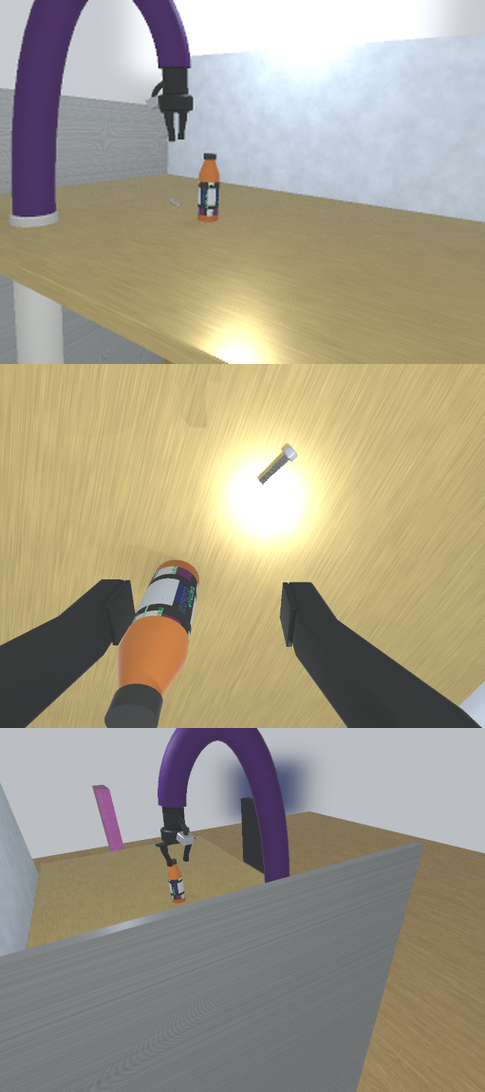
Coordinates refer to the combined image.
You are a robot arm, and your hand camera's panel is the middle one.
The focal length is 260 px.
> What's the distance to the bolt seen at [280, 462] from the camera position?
0.244m
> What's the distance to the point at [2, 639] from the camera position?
0.315m
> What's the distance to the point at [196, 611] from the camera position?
0.316m
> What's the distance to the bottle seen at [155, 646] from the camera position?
0.179m
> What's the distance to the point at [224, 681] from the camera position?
0.367m
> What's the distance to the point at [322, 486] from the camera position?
0.264m
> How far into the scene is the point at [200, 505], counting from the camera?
0.265m
